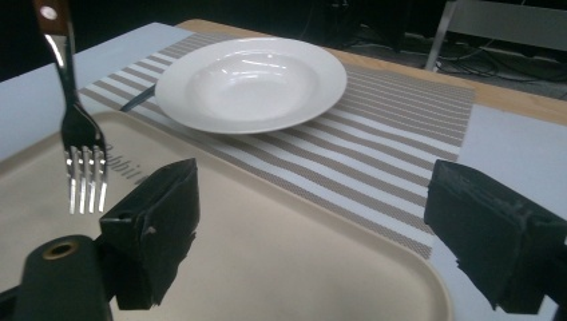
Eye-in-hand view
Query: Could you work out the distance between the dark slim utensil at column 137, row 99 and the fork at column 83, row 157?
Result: 0.203 meters.
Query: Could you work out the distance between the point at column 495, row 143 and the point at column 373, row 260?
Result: 0.191 meters.
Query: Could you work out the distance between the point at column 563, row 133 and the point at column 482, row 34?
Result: 1.396 meters.
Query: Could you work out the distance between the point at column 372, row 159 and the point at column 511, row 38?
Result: 1.525 meters.
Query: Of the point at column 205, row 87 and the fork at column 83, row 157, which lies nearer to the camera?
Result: The fork at column 83, row 157.
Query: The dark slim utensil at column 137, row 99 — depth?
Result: 0.364 meters.
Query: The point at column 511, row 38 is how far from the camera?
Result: 1.320 meters.
